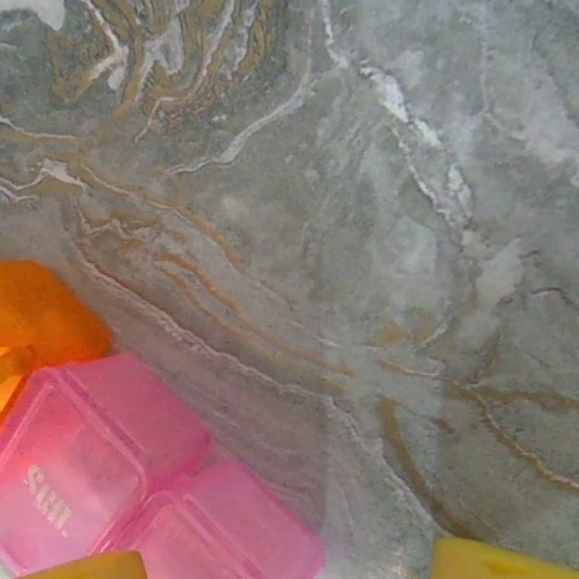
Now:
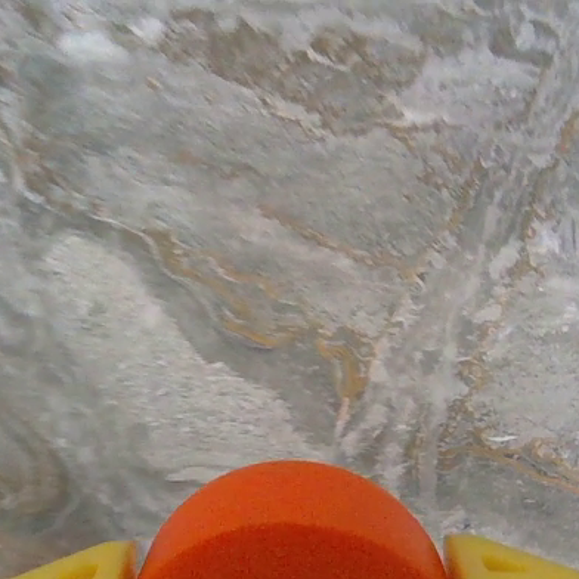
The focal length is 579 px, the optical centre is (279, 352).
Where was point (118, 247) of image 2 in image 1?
out of view
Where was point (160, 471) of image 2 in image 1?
out of view
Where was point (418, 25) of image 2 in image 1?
out of view
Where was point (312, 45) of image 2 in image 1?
out of view
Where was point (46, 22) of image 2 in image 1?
out of view
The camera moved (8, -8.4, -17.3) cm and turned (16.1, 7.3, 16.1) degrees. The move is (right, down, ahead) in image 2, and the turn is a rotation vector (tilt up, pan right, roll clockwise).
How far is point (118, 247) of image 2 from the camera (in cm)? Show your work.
Match in image 1: out of view, so can't triangulate
Estimated depth ≈ 27.2 cm
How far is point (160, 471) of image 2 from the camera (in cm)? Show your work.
Match in image 1: out of view, so can't triangulate
Estimated depth ≈ 26.4 cm
